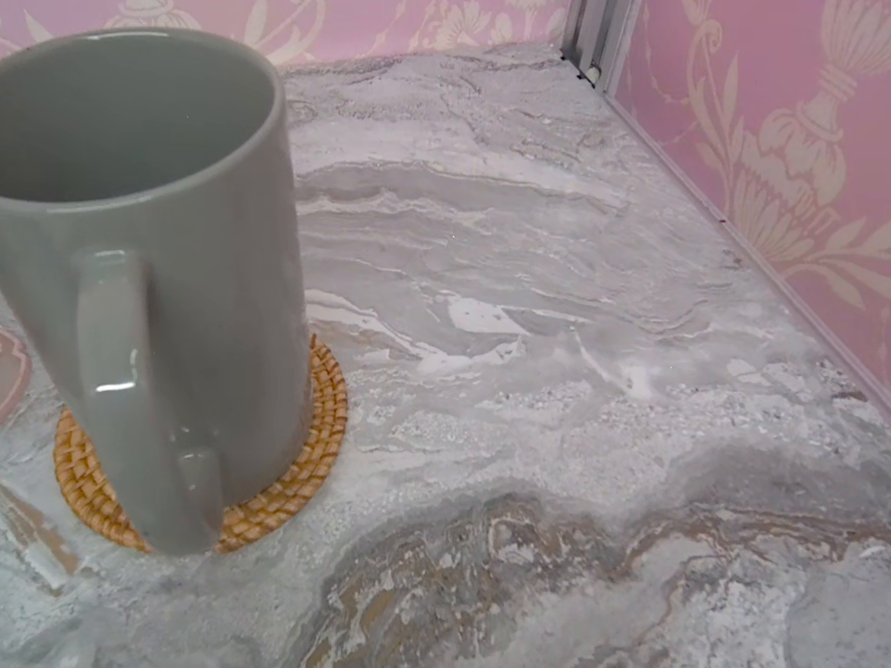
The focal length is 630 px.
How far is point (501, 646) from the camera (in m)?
0.190
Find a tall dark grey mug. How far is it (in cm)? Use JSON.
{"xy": [107, 149], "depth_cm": 18.4}
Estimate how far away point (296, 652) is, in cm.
18.8
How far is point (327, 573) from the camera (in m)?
0.204
